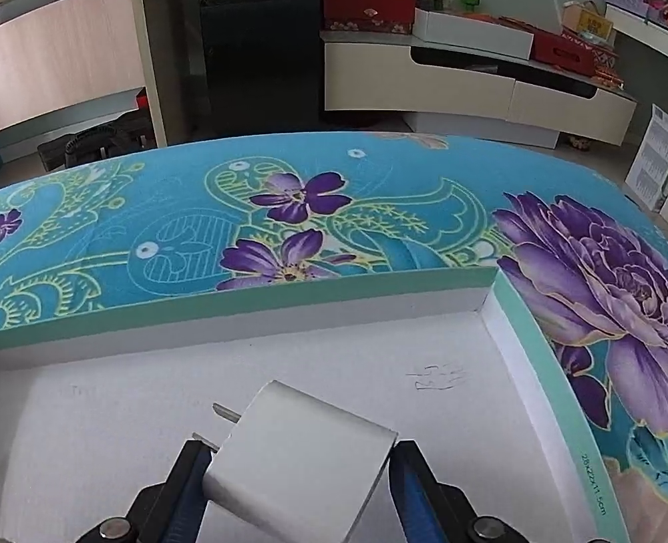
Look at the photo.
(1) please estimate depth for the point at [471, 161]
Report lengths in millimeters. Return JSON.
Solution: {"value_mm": 328}
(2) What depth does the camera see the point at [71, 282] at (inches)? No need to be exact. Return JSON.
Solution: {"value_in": 9}
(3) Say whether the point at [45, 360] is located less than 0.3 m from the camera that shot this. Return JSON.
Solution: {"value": true}
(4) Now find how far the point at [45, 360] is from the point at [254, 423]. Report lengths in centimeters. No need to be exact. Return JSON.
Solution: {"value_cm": 15}
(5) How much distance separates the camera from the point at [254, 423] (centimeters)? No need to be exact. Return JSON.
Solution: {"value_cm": 10}
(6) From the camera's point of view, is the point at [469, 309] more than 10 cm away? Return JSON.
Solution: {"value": true}
